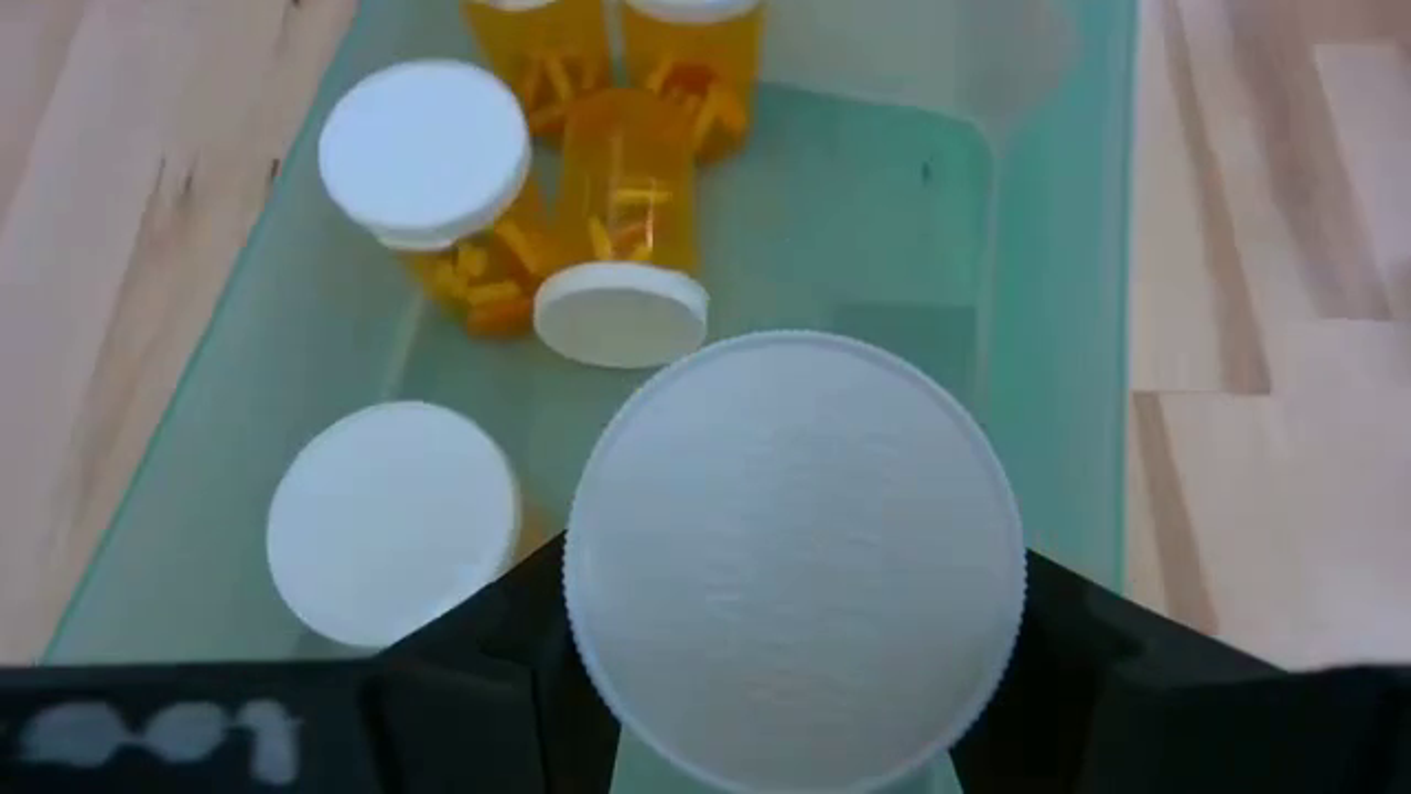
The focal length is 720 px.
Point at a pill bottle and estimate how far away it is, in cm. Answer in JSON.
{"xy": [688, 36], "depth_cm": 18.4}
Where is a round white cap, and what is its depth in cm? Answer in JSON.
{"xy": [796, 552], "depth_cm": 6.8}
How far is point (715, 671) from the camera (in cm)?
6.6
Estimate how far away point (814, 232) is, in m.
0.232
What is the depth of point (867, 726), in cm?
6.5
